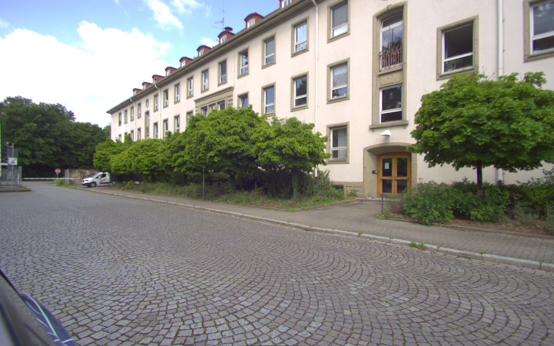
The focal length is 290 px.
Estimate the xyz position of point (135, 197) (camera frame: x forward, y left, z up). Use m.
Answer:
(20.91, 9.95, -1.80)

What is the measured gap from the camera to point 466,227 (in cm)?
797

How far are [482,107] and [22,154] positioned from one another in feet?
295

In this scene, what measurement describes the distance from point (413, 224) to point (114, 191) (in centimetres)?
2744

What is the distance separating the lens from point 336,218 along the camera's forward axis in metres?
9.94

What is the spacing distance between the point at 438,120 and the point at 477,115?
0.99m

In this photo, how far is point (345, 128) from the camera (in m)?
16.7

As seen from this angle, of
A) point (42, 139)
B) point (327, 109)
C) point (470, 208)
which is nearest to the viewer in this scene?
point (470, 208)

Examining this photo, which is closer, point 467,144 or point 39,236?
point 39,236

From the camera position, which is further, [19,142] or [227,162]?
[19,142]

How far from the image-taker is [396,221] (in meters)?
9.25

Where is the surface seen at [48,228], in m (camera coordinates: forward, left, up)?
(8.29, 6.45, -1.58)

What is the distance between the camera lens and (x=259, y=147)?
13064mm

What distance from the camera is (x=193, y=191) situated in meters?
18.0

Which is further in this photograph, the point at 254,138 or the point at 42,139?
the point at 42,139

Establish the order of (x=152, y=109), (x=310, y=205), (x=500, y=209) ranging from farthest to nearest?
(x=152, y=109)
(x=310, y=205)
(x=500, y=209)

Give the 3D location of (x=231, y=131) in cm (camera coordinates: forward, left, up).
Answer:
(1425, 203, 193)

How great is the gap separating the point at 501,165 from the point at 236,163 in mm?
10799

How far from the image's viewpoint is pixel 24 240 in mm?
6805

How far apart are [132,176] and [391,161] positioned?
2448cm

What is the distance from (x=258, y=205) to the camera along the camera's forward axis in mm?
13158

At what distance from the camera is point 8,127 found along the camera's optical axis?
68.8 metres

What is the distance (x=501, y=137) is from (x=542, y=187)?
3.62 meters
